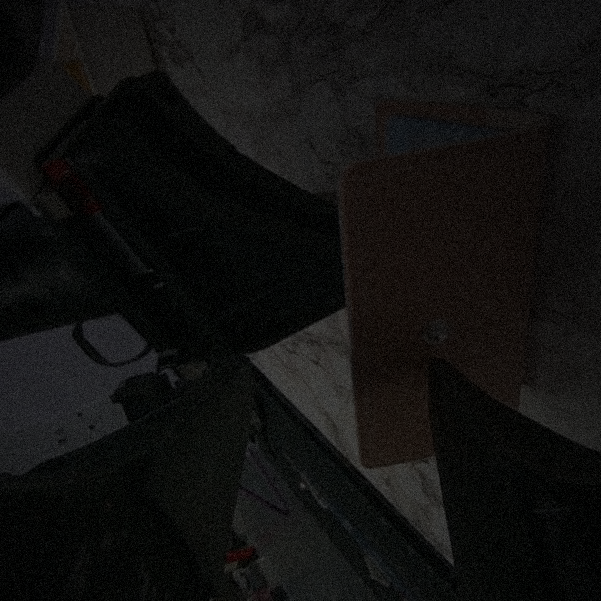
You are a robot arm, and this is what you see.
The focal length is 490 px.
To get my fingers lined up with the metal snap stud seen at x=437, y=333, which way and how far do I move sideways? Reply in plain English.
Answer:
Compared with the fingertips, the metal snap stud seen at x=437, y=333 sits off to the side by 29 millimetres right.
